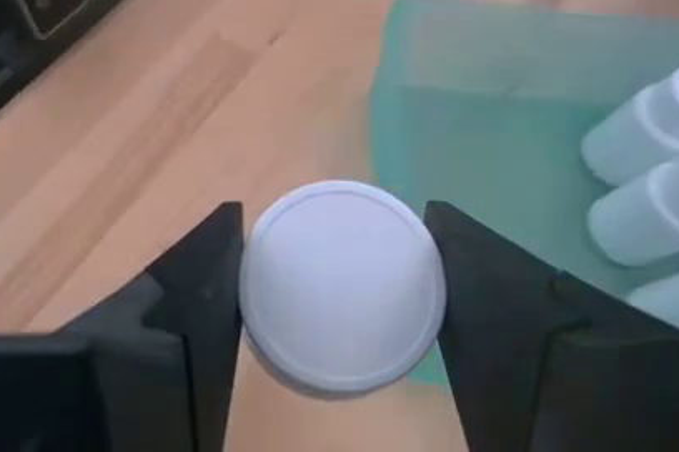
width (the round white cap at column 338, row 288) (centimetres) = 3.4
